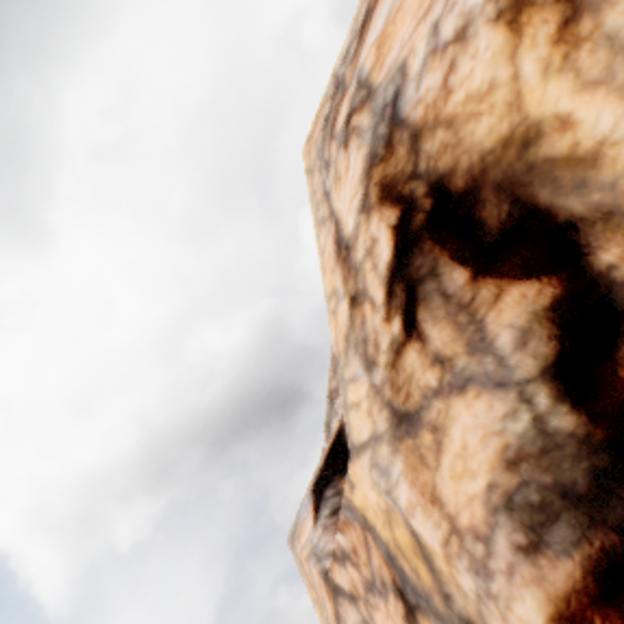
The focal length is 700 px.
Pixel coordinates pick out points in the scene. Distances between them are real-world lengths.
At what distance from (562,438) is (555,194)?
129 cm

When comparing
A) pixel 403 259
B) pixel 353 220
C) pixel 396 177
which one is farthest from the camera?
pixel 353 220

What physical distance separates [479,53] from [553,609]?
3.09 metres

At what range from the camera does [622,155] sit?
368 cm

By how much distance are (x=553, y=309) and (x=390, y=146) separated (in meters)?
1.89

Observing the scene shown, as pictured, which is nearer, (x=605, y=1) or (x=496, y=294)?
(x=605, y=1)

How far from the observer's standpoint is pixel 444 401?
13.8ft

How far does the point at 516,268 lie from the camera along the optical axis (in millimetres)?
4207

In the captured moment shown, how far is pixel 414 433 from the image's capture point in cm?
441

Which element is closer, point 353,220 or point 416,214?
point 416,214

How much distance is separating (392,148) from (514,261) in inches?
57.1

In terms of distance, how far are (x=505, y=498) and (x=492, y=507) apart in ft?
0.28

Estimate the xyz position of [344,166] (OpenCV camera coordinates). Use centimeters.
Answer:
(23, -113, 585)

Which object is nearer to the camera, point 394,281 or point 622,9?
point 622,9

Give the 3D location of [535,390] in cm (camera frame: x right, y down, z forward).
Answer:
(113, 43, 383)

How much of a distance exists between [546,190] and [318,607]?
532 centimetres

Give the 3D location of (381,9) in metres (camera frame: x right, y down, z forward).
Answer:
(0.50, -2.35, 5.95)

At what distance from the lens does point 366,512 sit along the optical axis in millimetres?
5050

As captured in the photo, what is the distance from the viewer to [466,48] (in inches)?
180

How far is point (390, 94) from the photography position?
17.2 ft

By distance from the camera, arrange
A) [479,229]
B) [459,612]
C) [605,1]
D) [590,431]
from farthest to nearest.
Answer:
[479,229] > [459,612] > [605,1] > [590,431]

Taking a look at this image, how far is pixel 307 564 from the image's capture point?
7389 millimetres

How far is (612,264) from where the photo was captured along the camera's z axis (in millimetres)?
3745
